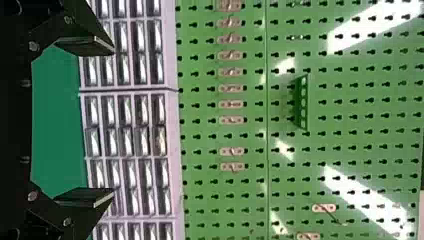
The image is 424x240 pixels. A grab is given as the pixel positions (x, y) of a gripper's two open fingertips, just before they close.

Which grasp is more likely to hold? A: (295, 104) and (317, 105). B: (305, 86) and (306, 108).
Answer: A

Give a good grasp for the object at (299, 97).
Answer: [[294, 95], [318, 89]]

